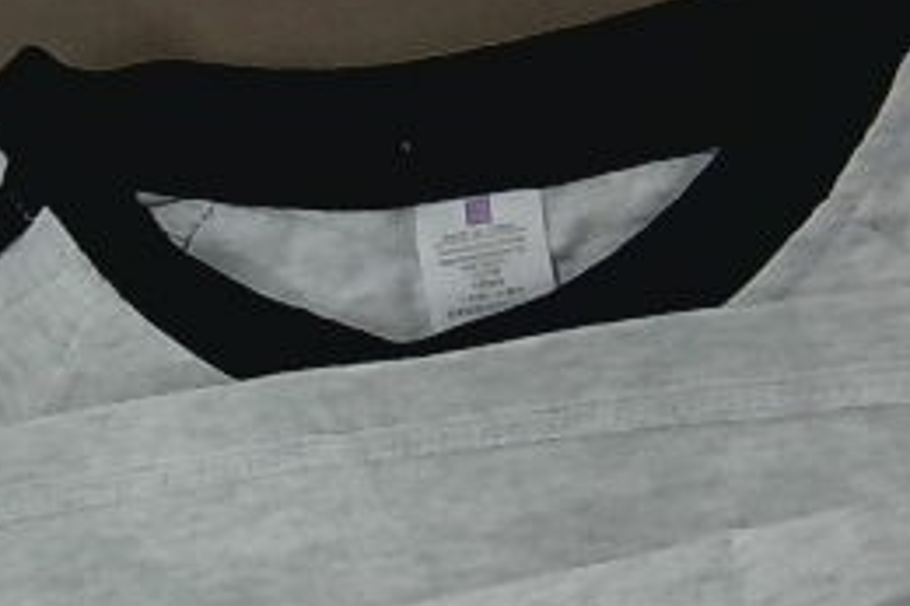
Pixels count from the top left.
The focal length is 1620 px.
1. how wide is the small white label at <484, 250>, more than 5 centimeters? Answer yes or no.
No
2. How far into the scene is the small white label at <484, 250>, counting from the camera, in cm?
32.1
